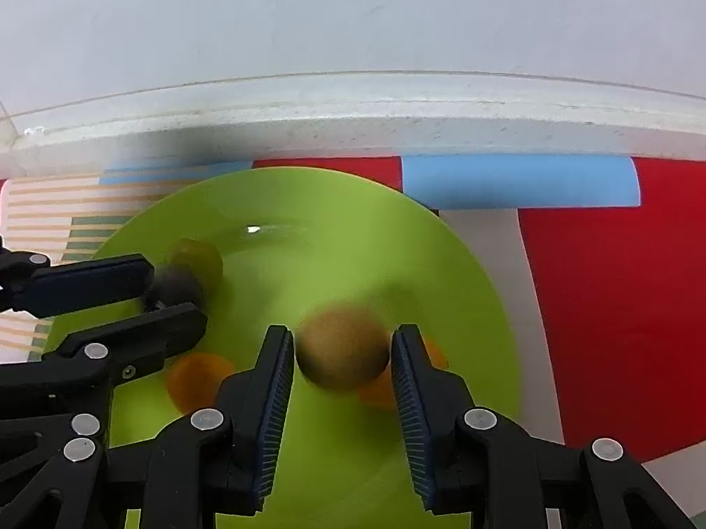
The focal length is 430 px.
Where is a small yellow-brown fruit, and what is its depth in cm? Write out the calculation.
Location: (341, 342)
Endpoints: (342, 303), (342, 391)
Apparent size = 391 - 303 = 88 px
Physical size ~ 2.5 cm
Depth = focal length * physical size / apparent size = 430 * 2.5 / 88 = 12.2 cm
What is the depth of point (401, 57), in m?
0.22
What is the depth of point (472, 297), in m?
0.19
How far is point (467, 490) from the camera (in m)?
0.07
